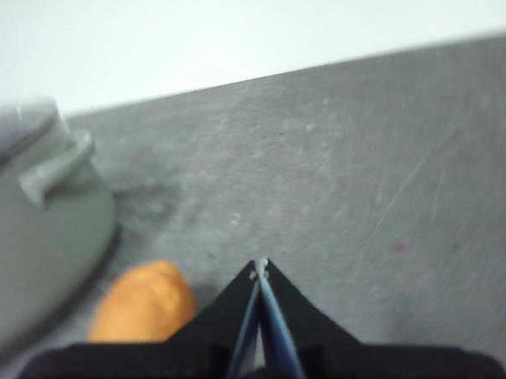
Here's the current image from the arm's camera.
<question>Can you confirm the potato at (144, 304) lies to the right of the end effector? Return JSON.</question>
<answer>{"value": false}</answer>
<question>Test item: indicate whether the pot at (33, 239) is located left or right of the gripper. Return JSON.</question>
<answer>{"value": "left"}</answer>
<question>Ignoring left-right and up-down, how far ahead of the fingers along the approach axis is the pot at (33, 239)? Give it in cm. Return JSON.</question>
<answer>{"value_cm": 14.6}</answer>
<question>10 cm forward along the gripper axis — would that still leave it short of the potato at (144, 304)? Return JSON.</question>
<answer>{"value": false}</answer>
